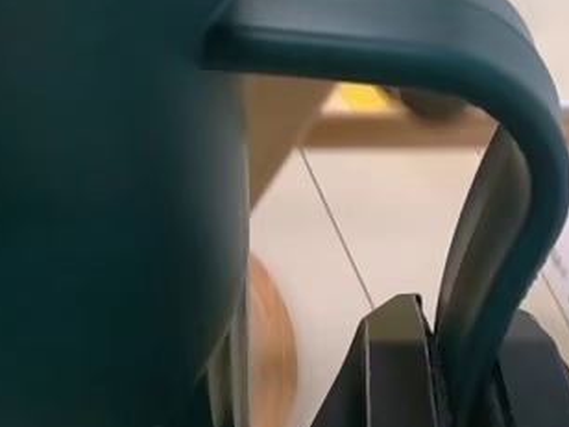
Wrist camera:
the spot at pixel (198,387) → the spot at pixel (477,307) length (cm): 3.3
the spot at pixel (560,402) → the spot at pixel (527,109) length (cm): 2.8
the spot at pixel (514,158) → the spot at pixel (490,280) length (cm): 1.2
